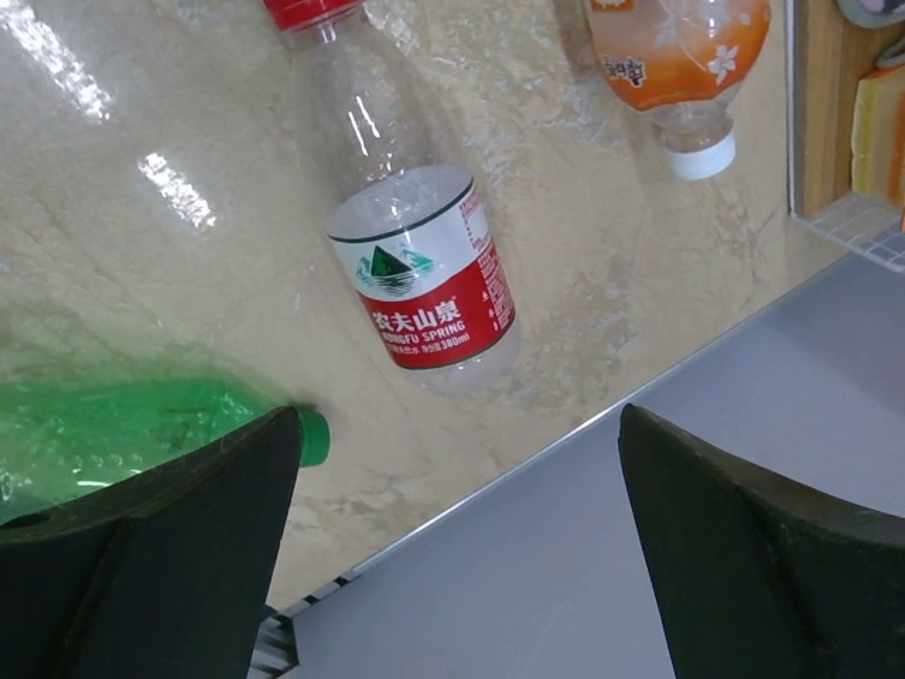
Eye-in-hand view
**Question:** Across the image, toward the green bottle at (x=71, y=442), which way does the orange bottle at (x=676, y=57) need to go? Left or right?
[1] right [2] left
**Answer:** 2

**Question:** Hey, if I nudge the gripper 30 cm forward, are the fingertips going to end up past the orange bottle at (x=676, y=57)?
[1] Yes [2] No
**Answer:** 1

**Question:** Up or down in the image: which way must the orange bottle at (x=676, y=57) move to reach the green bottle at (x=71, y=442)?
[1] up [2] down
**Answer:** 2

